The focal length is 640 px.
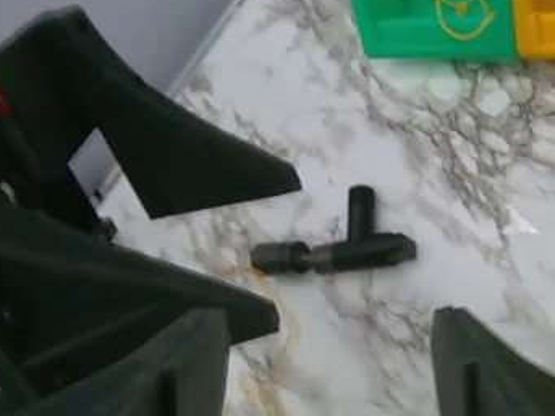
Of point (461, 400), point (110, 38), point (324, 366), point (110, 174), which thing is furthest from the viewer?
point (110, 174)

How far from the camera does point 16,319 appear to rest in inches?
8.23

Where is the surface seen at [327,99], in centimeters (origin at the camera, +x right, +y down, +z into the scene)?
(4.3, -9.0, 53.3)

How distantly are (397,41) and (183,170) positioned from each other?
0.234 m

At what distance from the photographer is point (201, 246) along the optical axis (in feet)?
1.876

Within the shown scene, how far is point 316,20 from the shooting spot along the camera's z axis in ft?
1.864

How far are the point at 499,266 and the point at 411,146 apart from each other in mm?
117

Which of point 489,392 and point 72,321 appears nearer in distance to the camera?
point 489,392

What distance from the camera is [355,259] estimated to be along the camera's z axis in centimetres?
44.7

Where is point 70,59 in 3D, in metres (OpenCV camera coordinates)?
(-0.085, -0.061, 0.277)

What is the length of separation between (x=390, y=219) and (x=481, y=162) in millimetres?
77

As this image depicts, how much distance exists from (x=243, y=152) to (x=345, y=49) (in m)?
0.284

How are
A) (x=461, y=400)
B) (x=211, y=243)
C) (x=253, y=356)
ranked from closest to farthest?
(x=461, y=400) → (x=253, y=356) → (x=211, y=243)

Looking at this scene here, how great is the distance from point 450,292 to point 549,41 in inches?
6.84

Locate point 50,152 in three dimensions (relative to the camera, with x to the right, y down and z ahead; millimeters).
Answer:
(-87, -21, 261)

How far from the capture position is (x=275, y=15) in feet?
1.977

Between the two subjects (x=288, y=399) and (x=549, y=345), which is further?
(x=288, y=399)

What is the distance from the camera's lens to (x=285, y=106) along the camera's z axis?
56.1 centimetres

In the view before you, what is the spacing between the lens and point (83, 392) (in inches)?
3.77

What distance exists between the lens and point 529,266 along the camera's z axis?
15.31 inches

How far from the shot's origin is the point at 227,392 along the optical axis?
507 mm

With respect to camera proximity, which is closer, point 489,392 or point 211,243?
point 489,392

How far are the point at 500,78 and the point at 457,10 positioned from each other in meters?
0.061
